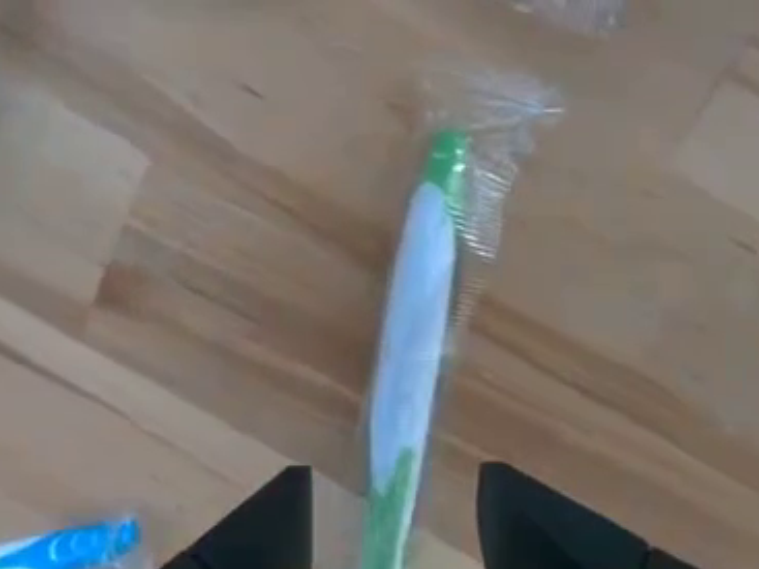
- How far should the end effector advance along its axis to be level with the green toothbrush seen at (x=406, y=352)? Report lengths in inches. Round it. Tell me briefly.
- 1 in in the pointing direction.
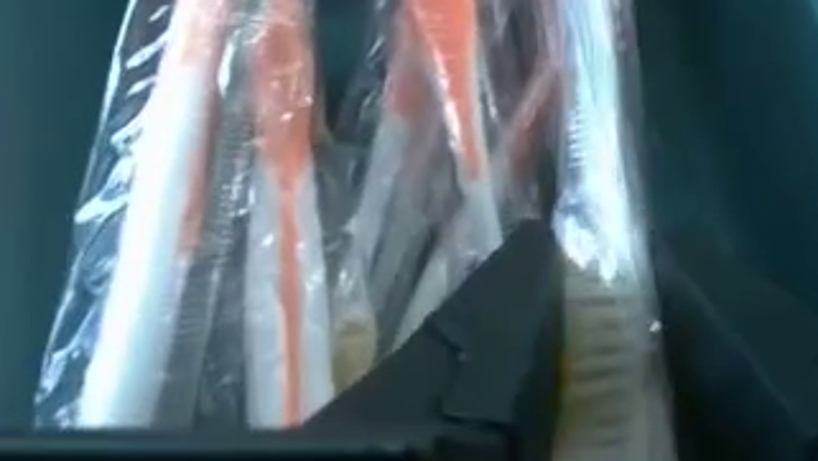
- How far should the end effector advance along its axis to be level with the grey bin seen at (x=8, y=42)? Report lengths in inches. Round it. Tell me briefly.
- 1 in in the pointing direction.
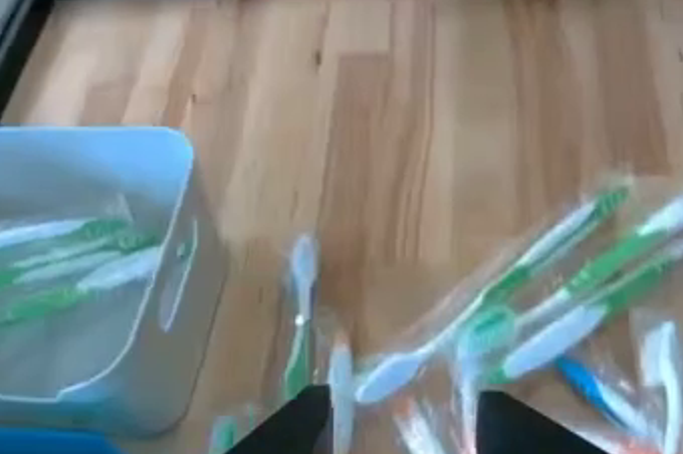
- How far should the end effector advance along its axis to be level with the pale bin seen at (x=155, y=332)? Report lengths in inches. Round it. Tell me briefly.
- 7 in in the pointing direction.
